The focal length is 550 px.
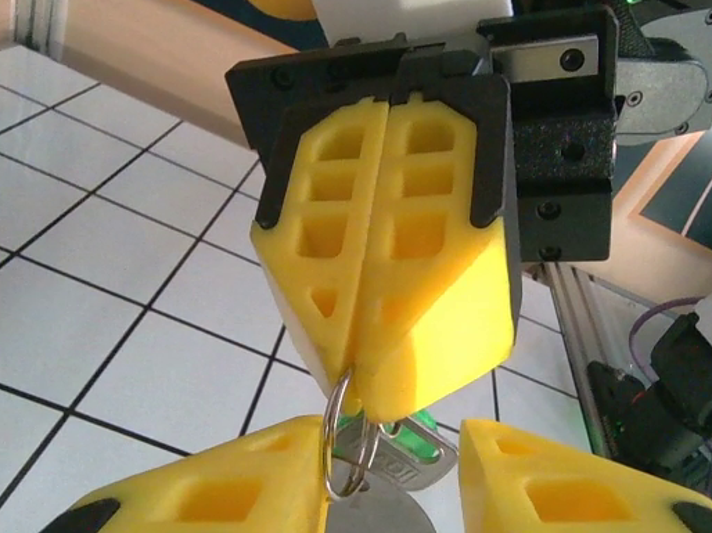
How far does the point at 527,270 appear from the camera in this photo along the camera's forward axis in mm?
742

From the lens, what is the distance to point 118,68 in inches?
27.73

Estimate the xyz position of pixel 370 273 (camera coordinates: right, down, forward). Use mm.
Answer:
(3, 1, 98)

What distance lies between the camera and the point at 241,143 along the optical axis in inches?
28.82

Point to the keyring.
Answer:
[330, 442]

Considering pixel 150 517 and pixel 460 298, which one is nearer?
pixel 150 517

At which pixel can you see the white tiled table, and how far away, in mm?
[58,312], 385 mm

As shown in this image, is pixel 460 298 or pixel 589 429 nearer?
pixel 460 298

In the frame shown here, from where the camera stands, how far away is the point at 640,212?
72.0 centimetres

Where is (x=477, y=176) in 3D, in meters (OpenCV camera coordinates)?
(0.023, -0.017, 0.101)

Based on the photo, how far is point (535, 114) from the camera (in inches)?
5.58

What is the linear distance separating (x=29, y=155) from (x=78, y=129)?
0.07 m

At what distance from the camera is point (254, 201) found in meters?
0.58

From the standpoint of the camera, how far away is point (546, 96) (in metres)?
0.14

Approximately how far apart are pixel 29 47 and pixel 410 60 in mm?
728

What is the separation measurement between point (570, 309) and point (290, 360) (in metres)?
0.40

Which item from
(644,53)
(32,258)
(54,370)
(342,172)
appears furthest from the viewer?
(32,258)

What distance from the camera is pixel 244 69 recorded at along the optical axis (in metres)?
0.15

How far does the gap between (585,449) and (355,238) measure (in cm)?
47.2
